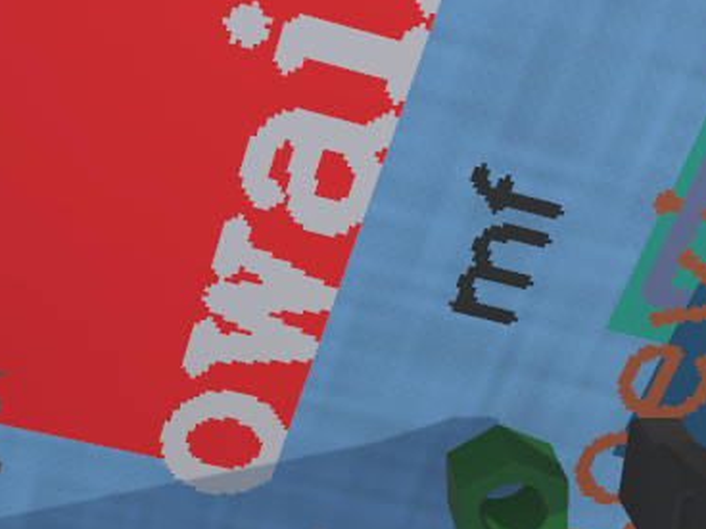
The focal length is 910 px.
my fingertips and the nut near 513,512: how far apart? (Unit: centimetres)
roughly 4.5 cm
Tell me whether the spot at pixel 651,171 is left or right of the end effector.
right
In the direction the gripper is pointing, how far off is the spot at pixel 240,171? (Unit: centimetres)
roughly 1.0 cm
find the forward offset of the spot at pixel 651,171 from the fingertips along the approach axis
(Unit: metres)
roughly 0.011 m
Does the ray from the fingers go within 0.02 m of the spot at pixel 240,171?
nope
